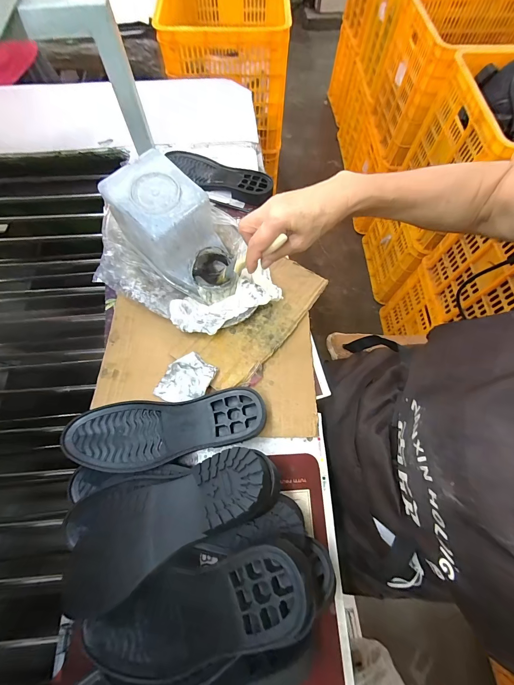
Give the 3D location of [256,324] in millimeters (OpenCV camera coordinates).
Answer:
(0, -29, 445)

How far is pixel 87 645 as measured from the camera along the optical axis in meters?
0.302

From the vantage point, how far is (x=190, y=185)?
37.2 cm

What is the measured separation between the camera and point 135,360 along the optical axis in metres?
0.430

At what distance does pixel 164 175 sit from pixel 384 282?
1140mm

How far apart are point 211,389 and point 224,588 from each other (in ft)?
0.727

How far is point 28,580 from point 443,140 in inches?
53.29

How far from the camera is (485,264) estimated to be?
0.743 m

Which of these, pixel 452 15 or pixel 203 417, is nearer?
pixel 203 417

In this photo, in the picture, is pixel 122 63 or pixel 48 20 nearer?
pixel 48 20

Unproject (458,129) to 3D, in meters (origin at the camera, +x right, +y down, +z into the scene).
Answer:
(0.574, -0.607, 0.804)

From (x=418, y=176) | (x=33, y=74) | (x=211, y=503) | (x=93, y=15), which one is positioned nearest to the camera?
(x=211, y=503)

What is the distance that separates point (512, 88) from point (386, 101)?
0.493m

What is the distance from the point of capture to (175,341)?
1.423 feet

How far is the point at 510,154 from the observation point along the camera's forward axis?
0.669 metres

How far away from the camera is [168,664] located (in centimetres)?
27.2

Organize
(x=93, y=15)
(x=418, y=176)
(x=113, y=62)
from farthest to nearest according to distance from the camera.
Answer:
1. (x=113, y=62)
2. (x=93, y=15)
3. (x=418, y=176)

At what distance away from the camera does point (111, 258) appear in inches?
18.01

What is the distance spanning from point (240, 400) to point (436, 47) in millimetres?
1203

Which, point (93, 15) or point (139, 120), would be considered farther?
point (139, 120)

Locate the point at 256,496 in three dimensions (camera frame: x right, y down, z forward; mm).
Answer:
(0, 148, 270)

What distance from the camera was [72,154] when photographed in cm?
63.2

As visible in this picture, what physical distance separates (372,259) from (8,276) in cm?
140.3
